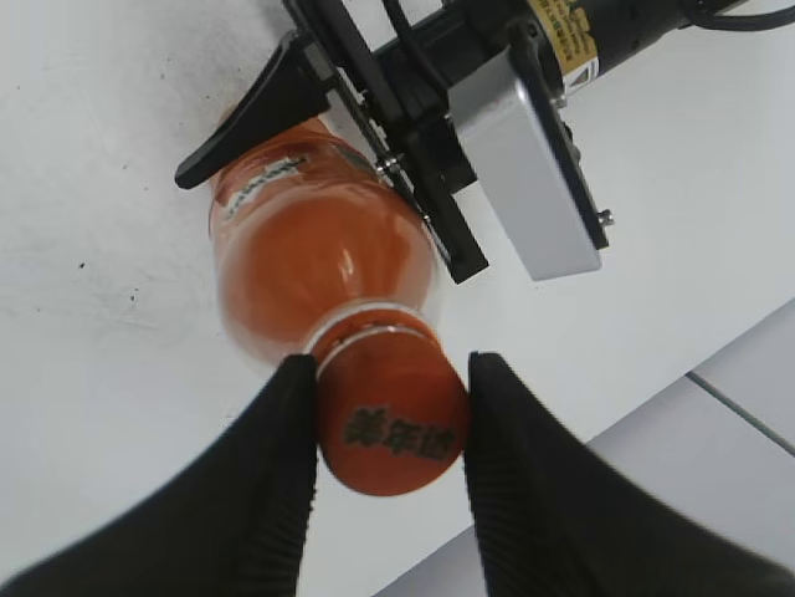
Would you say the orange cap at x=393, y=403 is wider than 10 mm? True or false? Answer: True
